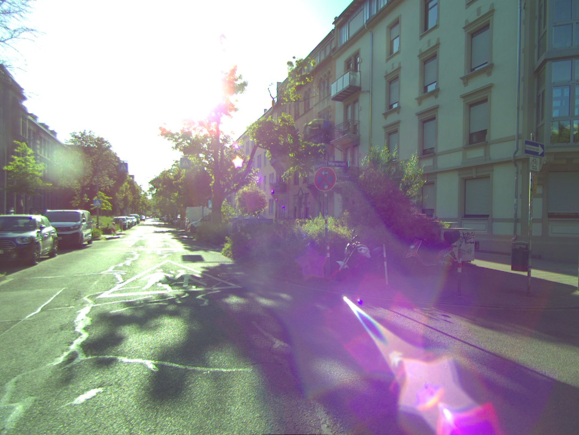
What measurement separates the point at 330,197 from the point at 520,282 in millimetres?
21728

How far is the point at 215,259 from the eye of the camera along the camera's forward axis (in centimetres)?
1186

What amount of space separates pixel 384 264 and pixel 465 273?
7.28ft

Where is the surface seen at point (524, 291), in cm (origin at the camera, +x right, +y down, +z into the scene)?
(511, 155, 767)

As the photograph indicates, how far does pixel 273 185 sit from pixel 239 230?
29.5m

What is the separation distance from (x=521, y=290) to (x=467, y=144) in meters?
10.7

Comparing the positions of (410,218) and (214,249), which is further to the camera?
(214,249)

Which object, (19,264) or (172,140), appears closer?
(19,264)

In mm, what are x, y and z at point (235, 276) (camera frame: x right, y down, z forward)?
(-1349, 1405, 8898)

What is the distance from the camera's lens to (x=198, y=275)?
8.93 metres

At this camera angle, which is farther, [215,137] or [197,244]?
[215,137]

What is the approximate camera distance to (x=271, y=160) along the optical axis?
43.0 meters

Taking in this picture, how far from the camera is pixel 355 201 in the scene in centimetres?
1155

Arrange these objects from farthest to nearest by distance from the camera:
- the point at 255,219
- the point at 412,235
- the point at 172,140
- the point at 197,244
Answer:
the point at 172,140 > the point at 197,244 > the point at 255,219 > the point at 412,235

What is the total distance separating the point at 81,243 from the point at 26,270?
8.41 meters

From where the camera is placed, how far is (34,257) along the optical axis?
11547 millimetres

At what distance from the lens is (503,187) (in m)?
15.0

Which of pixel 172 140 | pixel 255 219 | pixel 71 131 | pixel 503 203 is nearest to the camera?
pixel 255 219

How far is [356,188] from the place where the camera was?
1144 cm

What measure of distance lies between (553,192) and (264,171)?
37326 millimetres

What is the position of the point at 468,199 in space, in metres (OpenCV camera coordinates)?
(8.57, -0.82, 16.92)

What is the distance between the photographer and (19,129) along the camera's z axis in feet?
153

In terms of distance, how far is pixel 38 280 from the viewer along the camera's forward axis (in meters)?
7.86
